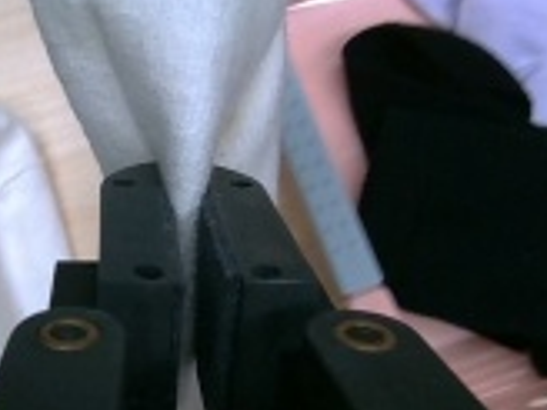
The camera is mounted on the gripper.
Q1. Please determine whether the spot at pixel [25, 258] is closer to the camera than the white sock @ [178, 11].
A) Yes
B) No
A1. B)

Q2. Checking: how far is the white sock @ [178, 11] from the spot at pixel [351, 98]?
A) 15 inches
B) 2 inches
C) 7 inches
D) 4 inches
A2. C)

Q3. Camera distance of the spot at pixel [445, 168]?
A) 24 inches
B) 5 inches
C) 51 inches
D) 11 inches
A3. D)

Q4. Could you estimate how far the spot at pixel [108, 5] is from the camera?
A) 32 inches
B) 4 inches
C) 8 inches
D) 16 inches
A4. B)

